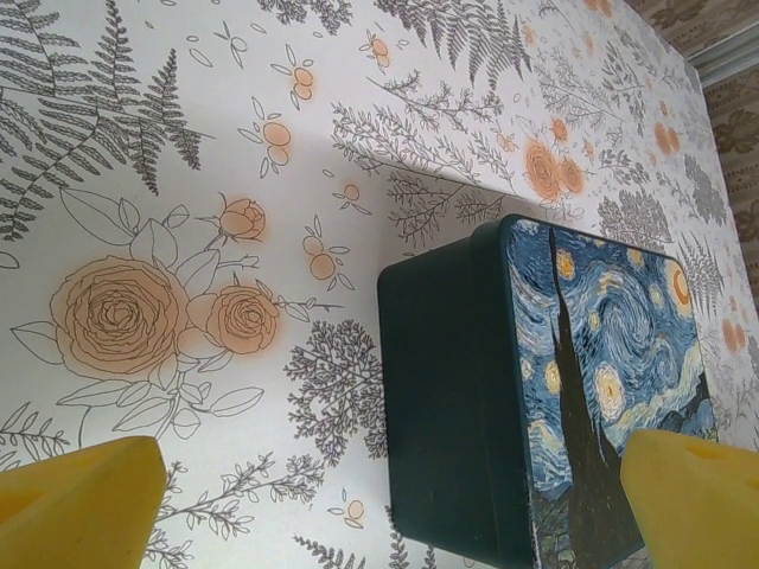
### pointing line of jaws within 2.5cm of the Starry Night box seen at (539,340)
A) No
B) Yes
A

### What's the approach distance from the fingertips to the Starry Night box?
A) 11.2cm
B) 31.2cm
C) 18.7cm
D) 6.7cm
D

